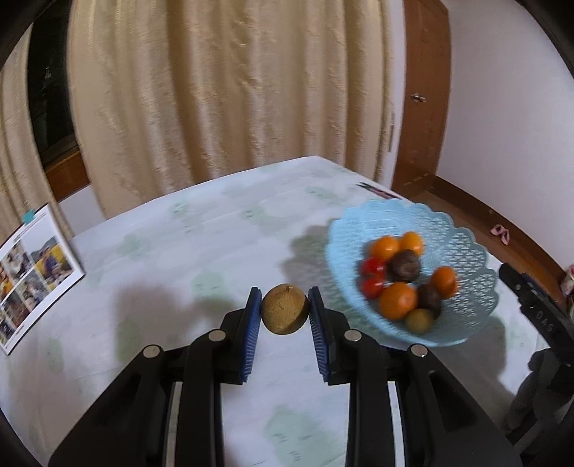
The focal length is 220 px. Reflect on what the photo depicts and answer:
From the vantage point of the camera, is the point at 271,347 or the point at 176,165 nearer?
the point at 271,347

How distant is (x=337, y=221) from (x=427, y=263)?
5.83 inches

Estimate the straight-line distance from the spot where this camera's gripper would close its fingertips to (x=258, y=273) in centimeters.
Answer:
14.1

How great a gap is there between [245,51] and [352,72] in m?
0.48

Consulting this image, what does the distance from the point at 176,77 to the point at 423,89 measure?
1.66 meters

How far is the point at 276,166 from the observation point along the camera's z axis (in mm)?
500

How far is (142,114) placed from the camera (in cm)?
38.8

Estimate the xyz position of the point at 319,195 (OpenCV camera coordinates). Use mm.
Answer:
(65, -77, 405)

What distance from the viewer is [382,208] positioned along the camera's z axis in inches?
11.17

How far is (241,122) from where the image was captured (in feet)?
1.96

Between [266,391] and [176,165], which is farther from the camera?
[176,165]

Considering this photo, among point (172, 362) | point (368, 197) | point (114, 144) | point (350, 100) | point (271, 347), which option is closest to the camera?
point (172, 362)

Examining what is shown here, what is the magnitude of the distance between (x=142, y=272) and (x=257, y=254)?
0.17m

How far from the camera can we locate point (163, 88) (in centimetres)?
44.9

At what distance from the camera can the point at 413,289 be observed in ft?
0.63

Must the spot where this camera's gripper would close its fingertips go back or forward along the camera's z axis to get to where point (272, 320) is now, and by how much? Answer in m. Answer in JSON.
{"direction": "back", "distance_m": 0.024}

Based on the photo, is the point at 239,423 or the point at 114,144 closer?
the point at 239,423

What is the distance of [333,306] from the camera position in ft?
0.74

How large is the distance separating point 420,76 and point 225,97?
1.47 meters

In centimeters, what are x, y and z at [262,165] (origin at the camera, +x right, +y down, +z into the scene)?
(-6.8, -22.6, 66.7)

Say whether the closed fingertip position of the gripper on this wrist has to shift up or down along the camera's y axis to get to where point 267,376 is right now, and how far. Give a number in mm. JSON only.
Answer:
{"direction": "down", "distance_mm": 89}

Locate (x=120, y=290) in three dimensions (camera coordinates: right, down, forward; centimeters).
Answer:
(-23.0, 7.4, 24.1)

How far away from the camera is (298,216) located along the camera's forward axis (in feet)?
1.17

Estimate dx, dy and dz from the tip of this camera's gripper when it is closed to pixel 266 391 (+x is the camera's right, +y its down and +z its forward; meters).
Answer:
(-0.015, 0.099, 0.027)

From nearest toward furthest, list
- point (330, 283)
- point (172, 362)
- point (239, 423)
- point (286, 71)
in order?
point (172, 362) < point (239, 423) < point (330, 283) < point (286, 71)

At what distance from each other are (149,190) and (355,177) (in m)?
0.56

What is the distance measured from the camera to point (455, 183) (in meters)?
1.80
